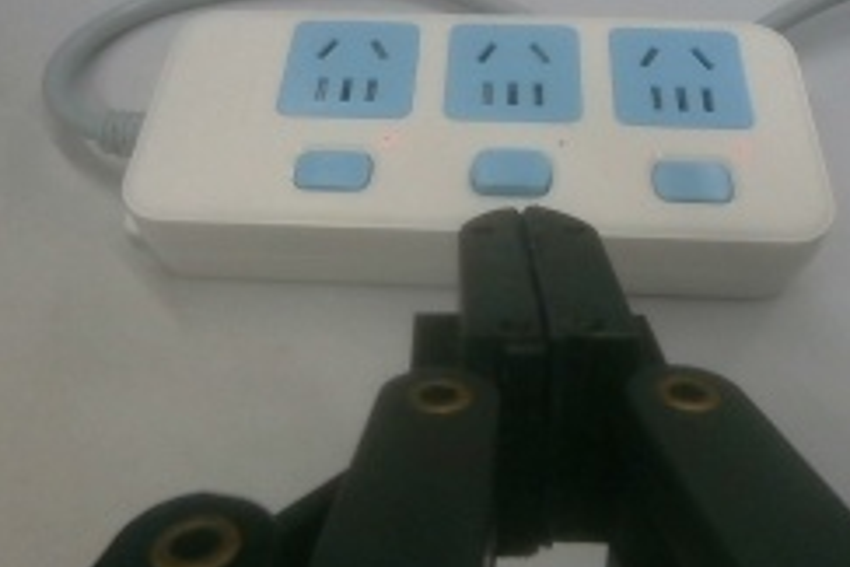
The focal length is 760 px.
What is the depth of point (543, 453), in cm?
8.1
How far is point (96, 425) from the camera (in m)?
0.178
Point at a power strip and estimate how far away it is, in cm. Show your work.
Pixel: (344, 131)
Edges: (140, 137), (821, 163)
Size in the image = √((821 − 140)² + (163 − 137)²) = 681 px
True size ≈ 16.5 cm
Depth = focal length × true size / size in the image = 760 × 16.5 / 681 = 18.4 cm
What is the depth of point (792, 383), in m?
0.180
